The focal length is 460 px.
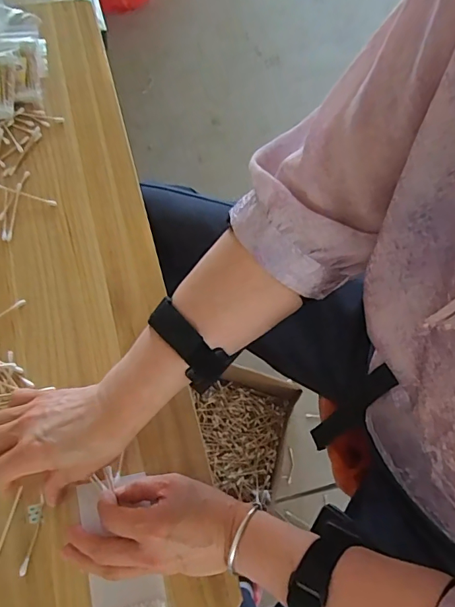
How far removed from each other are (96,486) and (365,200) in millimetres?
310

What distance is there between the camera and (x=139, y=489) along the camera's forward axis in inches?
14.60

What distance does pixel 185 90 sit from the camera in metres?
1.275

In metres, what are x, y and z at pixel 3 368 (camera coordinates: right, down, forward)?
(-0.213, 0.062, 0.414)

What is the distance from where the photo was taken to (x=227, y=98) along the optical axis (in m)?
1.287

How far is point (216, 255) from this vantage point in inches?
13.64

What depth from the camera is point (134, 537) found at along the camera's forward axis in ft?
1.063

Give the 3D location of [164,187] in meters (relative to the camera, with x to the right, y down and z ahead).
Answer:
(-0.078, -0.135, 0.569)

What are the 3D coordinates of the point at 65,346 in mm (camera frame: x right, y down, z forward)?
(-164, 44, 446)

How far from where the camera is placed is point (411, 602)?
272mm

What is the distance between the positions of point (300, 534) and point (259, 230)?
0.227 meters

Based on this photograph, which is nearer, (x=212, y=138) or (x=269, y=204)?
(x=269, y=204)

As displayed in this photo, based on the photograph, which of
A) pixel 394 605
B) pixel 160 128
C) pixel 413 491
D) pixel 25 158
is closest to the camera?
pixel 394 605

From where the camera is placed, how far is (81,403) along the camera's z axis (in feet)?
1.147

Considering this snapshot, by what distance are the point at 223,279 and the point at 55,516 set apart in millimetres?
254

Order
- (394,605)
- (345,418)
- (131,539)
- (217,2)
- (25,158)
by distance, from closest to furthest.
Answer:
(394,605) < (131,539) < (345,418) < (25,158) < (217,2)

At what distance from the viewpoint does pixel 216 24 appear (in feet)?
4.492

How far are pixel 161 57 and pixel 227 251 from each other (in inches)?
44.78

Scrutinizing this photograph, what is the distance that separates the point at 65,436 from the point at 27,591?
0.474 ft

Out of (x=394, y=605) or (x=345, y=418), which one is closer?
(x=394, y=605)

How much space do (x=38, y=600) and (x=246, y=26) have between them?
1.442 meters

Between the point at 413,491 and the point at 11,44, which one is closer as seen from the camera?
the point at 413,491

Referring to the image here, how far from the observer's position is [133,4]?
133.3 cm
